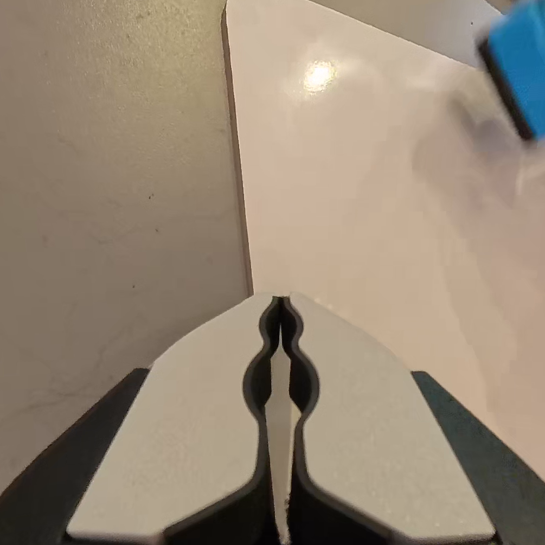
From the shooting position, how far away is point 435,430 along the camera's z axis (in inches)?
2.98

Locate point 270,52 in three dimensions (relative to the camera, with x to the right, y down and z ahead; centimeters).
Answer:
(0.0, -8.0, 17.8)

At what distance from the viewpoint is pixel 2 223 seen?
0.119 m

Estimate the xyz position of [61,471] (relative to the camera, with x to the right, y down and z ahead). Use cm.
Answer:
(-3.5, 3.3, 6.9)

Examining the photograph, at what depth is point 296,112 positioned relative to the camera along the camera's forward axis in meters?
0.177

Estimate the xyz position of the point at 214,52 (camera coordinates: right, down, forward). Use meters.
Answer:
(-0.020, -0.074, 0.167)

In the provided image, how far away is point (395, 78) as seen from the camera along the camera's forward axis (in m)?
0.211

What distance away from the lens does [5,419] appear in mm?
105

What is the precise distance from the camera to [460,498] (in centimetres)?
6.3

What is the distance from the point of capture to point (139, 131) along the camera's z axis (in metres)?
0.145

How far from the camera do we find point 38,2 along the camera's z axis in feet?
0.465

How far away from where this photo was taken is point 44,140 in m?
0.130
